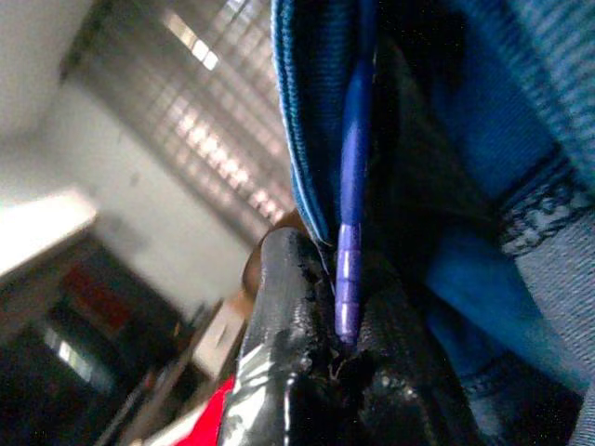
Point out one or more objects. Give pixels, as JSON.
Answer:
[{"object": "purple hanger", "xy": [351, 187]}]

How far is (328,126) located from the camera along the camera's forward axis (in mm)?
68

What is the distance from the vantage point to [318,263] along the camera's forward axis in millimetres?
70

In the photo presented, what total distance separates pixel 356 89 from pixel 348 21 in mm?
11

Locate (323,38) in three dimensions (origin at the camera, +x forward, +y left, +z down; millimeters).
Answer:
(62, -5, -30)

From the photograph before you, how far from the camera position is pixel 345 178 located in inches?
2.59

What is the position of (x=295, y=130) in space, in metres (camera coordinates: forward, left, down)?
(0.067, 0.000, -0.016)

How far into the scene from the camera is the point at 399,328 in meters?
0.062

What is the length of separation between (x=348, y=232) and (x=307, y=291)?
0.013m

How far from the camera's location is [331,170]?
72 millimetres

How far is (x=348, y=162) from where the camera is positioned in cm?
6.5

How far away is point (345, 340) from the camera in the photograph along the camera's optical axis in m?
0.062

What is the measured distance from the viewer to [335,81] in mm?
64
